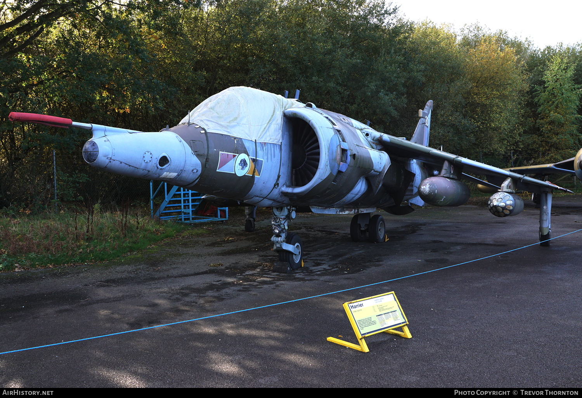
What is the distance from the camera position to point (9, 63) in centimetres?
1182

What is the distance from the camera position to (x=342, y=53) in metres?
17.7

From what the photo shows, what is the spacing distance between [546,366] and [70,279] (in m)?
7.23

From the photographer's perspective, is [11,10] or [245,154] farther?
[11,10]

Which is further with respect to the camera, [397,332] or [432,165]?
[432,165]

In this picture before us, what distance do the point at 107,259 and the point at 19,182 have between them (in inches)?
243

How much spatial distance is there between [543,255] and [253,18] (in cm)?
1329

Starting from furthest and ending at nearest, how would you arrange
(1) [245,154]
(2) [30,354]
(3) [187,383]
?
(1) [245,154] > (2) [30,354] > (3) [187,383]

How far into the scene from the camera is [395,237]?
12320 millimetres

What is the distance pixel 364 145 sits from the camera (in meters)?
8.91

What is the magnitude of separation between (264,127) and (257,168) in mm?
797

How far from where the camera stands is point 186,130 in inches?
243

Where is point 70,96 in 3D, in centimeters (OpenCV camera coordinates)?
(-684, -318, 1268)

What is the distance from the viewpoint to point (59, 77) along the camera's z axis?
13.3 m

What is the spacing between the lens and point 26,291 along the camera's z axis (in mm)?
6594

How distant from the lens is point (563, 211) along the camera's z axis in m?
18.6

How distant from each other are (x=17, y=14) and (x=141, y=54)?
3.98m

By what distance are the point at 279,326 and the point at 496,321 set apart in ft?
8.83

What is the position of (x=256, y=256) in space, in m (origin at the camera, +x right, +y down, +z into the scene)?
(-0.78, 1.30, 9.24)

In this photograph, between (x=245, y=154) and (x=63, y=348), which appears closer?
(x=63, y=348)

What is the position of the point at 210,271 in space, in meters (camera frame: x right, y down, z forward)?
(-1.57, 1.40, 7.92)

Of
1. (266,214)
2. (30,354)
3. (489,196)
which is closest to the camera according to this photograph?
(30,354)

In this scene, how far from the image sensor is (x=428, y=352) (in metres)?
4.16
